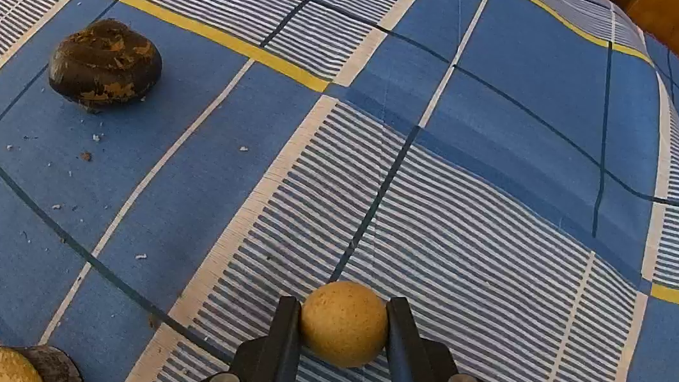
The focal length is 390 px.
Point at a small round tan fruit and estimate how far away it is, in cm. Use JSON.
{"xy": [344, 324], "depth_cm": 10.6}
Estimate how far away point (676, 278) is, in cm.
13.9
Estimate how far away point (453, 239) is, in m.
0.142
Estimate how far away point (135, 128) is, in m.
0.141
